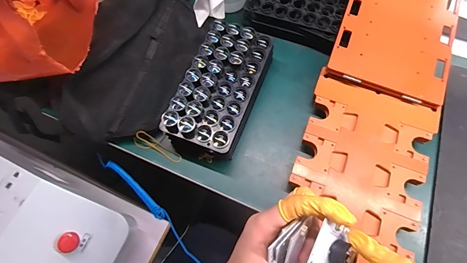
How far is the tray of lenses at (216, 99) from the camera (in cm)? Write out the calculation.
Edge pixels: (245, 27), (186, 157)
Actual size ≈ 21.4 cm
Size in pixels = √((245 - 186)² + (157 - 27)²) = 143 px
Focal length ≈ 310 px
Depth = focal length × actual size / size in pixels = 310 × 21.4 / 143 = 46.4 cm
